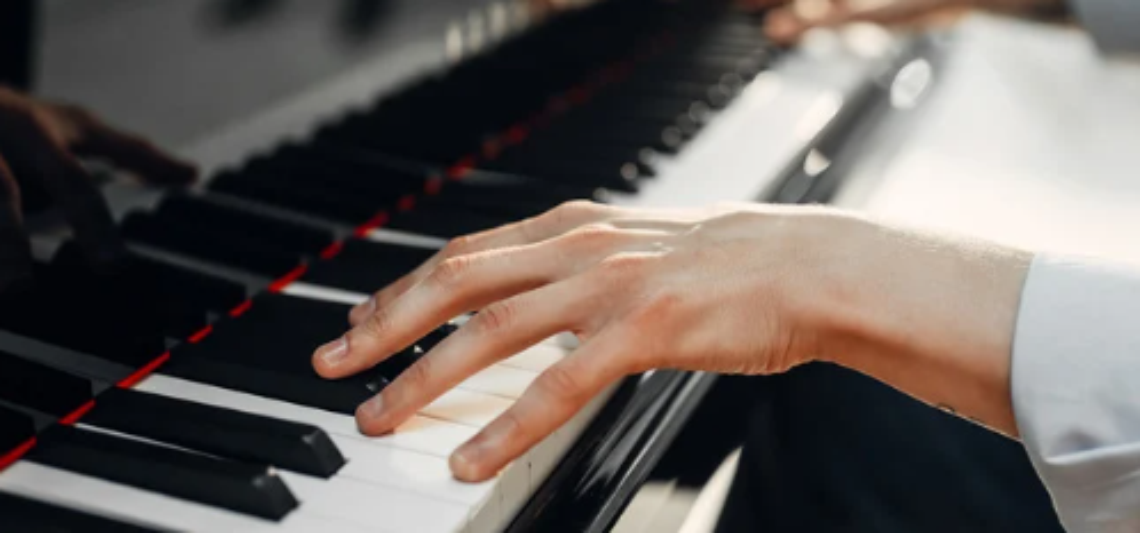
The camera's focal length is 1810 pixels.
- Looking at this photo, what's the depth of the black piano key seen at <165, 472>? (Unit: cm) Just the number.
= 62.0
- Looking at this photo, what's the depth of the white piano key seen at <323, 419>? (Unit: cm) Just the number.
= 66.3
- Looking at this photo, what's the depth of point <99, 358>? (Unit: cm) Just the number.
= 69.5
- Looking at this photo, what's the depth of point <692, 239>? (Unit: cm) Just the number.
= 71.5
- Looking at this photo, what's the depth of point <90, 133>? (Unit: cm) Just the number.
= 85.5
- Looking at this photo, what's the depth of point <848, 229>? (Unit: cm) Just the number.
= 71.9
